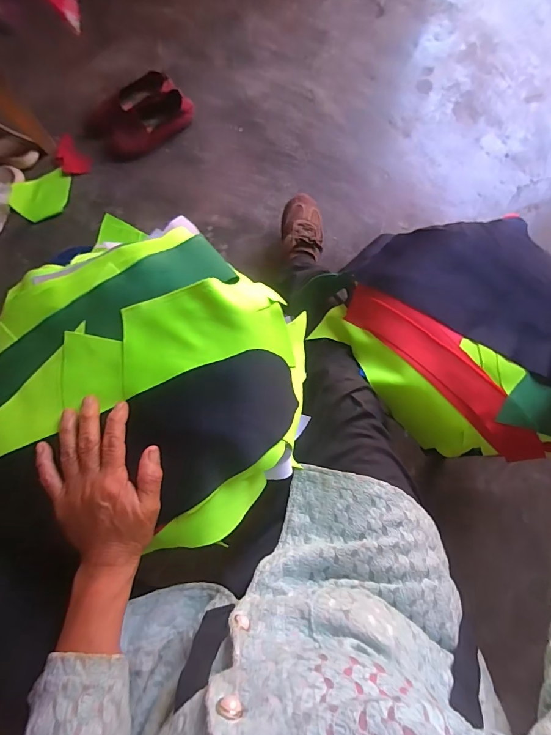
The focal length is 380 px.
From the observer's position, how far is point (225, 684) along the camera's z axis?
266 millimetres

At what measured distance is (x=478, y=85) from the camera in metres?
0.961

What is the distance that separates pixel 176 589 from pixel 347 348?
39.1cm

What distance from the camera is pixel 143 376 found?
0.392 m

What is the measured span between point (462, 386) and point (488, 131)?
0.791 meters

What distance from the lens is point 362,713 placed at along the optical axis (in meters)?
0.218

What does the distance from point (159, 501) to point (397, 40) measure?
3.977 ft

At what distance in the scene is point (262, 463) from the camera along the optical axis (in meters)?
0.407

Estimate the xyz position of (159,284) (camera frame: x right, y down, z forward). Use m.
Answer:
(-0.123, -0.088, 0.402)

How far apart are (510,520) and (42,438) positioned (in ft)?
2.848

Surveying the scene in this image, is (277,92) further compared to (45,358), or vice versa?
(277,92)

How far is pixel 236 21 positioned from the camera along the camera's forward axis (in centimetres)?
99.8

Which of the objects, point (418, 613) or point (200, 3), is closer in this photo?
point (418, 613)

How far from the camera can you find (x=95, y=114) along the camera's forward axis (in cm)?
92.1

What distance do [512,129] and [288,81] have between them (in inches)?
22.37

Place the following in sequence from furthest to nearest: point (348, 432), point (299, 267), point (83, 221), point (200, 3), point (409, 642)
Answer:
point (200, 3) → point (83, 221) → point (299, 267) → point (348, 432) → point (409, 642)

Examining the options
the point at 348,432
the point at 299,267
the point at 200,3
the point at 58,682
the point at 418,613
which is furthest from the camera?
the point at 200,3

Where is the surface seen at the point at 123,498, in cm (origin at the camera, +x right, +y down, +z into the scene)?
(-14.2, 12.2, 35.5)

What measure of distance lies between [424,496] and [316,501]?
440mm

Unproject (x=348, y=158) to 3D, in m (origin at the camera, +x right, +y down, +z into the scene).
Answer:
(0.180, -0.515, 0.934)

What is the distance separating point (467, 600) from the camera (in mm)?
765

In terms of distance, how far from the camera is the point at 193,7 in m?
1.004

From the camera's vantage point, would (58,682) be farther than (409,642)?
No
